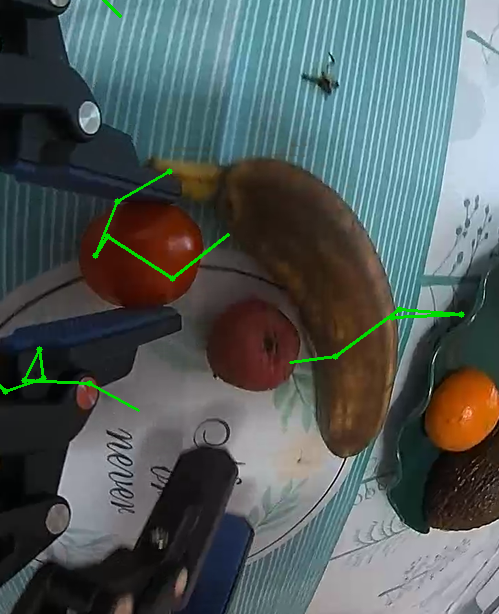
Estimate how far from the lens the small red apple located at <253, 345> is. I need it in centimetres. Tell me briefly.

Roughly 13.9 centimeters from the viewpoint.

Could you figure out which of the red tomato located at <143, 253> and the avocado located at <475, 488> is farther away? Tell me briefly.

Looks like the avocado.

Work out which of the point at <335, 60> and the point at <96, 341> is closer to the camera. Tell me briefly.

The nearer one is the point at <96, 341>.

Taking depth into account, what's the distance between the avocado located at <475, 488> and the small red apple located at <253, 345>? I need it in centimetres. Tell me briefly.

Looks like 18.1 centimeters.

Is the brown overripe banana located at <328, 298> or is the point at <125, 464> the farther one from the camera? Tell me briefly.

The point at <125, 464>, by depth.

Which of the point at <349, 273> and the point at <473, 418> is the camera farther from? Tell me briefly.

The point at <473, 418>, I'd say.

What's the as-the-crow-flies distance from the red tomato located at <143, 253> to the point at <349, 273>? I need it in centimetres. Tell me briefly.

They're about 6.6 centimeters apart.

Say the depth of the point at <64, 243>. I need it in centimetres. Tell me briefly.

Its depth is about 12.9 centimeters.

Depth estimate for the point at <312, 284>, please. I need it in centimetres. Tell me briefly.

Estimated at 13.7 centimeters.

